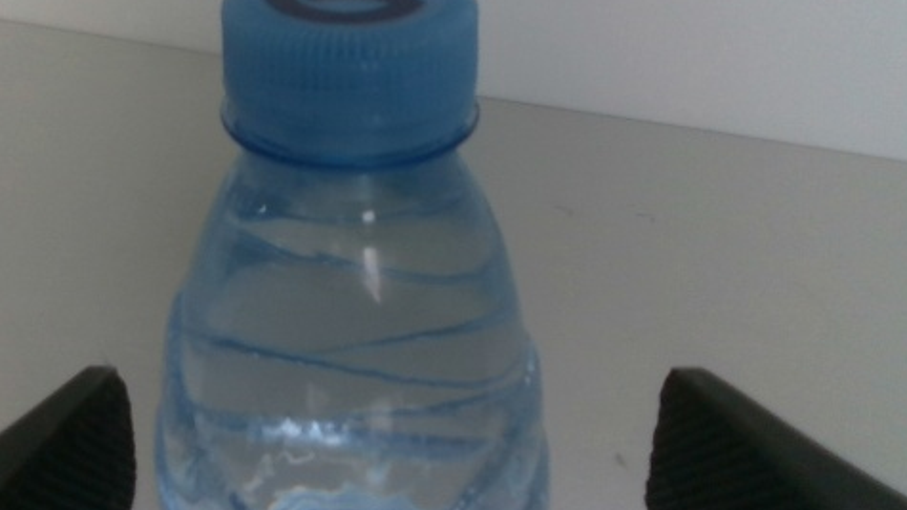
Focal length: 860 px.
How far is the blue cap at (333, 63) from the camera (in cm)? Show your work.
Actual size ≈ 12.8 cm
Opposite edges: (224, 63), (476, 63)
Size in pixels = 476 − 224 = 252 px
Depth = focal length × actual size ÷ size in pixels = 860 × 12.8 ÷ 252 = 43.7 cm
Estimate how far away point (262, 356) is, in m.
0.293
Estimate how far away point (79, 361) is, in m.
0.287
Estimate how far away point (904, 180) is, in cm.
40.3
